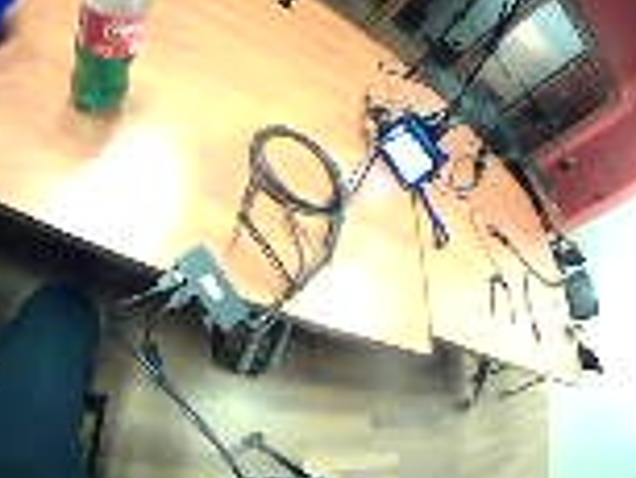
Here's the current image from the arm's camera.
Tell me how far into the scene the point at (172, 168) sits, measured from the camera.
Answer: The point at (172, 168) sits about 345 millimeters away.
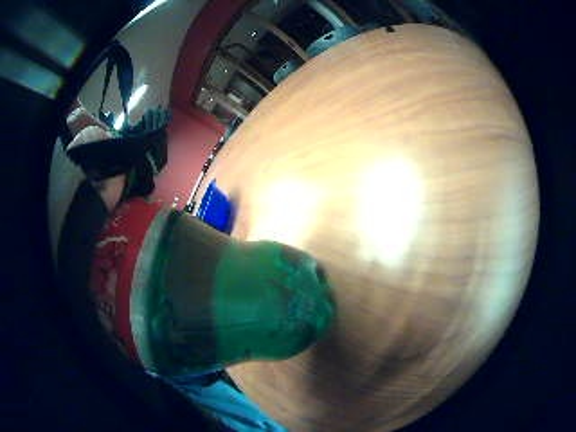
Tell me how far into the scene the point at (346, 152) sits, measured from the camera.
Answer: The point at (346, 152) sits about 105 millimeters away.
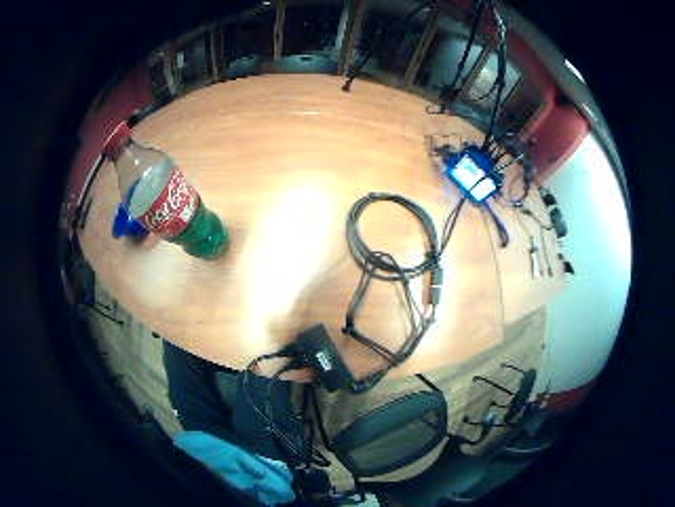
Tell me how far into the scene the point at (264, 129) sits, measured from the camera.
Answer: The point at (264, 129) sits about 324 millimeters away.
